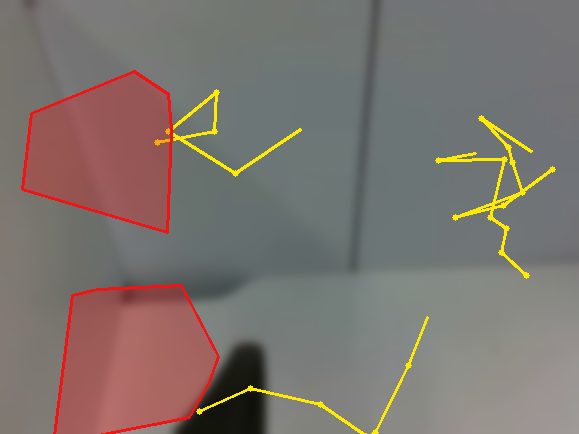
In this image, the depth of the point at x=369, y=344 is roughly 0.569 meters.
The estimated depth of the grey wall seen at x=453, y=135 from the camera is 0.508 meters.
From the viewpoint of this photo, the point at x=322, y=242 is 0.604 meters away.
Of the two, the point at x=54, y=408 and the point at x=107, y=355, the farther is the point at x=107, y=355.
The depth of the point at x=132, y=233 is 0.581 meters.
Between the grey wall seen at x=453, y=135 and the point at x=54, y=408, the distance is 0.407 meters.
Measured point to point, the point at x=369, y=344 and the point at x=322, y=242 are 0.121 meters apart.
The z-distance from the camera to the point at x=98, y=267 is 0.538 meters.
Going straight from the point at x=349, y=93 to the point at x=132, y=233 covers 0.270 meters.
